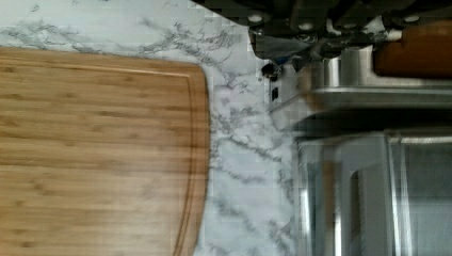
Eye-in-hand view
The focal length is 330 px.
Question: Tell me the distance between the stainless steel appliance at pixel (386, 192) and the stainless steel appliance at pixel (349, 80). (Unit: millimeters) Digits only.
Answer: 113

